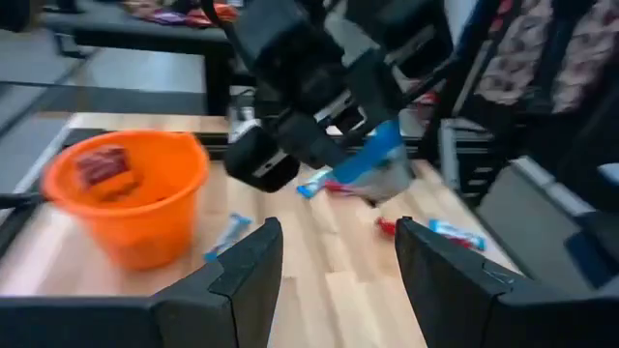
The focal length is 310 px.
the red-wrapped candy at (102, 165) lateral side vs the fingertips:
left
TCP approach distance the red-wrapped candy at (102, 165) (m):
0.29
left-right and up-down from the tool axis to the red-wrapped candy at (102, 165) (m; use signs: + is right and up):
[-0.29, -0.07]
